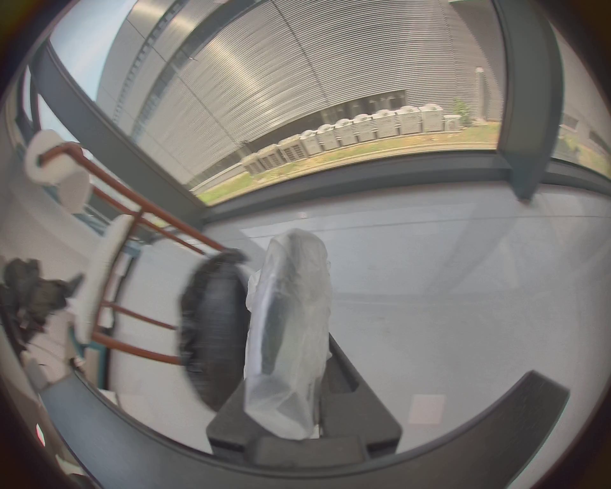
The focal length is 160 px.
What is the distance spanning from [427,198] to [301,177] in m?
0.459

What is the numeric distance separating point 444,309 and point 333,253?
0.317 m

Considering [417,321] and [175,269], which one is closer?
[417,321]

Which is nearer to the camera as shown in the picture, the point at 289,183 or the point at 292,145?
the point at 292,145

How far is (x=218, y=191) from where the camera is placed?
77.9 cm

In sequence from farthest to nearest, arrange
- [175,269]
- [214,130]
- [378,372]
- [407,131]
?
1. [175,269]
2. [214,130]
3. [407,131]
4. [378,372]

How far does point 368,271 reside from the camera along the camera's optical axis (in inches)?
15.91

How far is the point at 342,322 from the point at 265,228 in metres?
0.474

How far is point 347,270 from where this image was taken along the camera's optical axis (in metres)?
0.432

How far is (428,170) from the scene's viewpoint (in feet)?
1.295

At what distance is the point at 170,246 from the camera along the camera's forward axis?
119.2 cm

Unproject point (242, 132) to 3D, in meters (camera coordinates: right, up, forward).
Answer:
(-0.215, 0.386, 0.484)

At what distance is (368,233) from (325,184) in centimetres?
22.9

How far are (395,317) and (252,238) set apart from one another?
0.586 metres

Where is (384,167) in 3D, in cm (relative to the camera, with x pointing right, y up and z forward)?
(25.7, 24.8, 47.4)

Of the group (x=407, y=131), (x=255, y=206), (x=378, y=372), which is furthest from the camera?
(x=255, y=206)

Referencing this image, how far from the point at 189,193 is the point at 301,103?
77.5cm

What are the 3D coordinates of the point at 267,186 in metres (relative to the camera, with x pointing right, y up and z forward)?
(-0.169, 0.262, 0.705)

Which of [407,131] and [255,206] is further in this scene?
[255,206]

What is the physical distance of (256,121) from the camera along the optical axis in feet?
1.451

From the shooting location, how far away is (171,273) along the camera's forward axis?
36.70 inches

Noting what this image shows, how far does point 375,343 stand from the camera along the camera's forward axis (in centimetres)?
31.7

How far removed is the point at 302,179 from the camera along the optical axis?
633mm
